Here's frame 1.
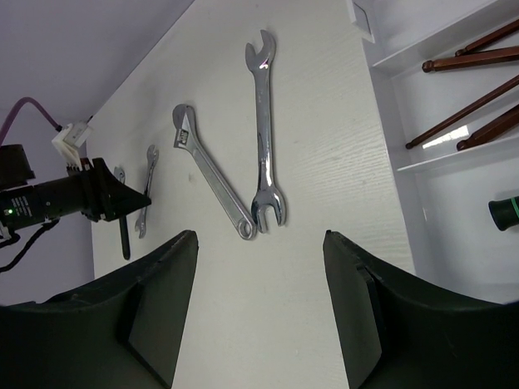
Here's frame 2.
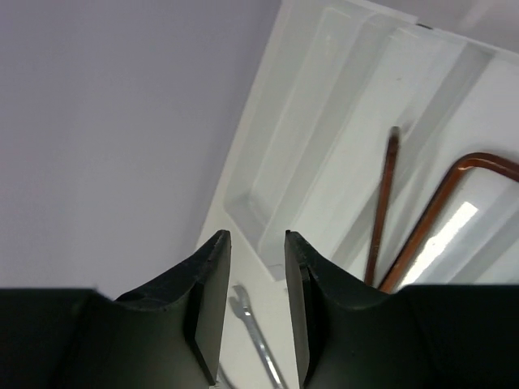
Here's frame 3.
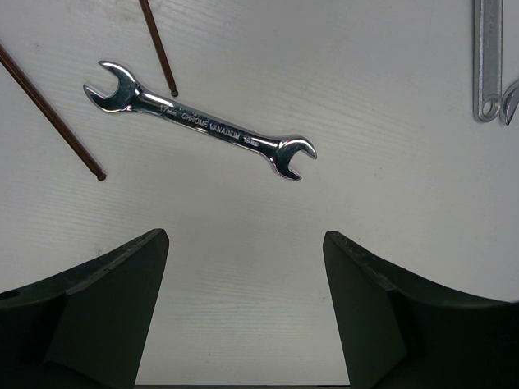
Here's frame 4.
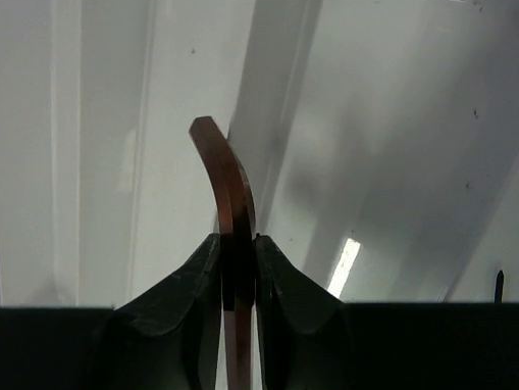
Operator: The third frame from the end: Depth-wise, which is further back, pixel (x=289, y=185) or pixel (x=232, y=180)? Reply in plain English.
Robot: Pixel (x=232, y=180) is farther.
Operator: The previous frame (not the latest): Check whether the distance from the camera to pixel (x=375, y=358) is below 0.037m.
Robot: Nope.
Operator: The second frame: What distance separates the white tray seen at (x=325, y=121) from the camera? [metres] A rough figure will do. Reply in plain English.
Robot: Close to 0.30m.
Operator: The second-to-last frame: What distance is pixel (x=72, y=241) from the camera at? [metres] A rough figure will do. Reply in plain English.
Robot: It's 0.25m away.
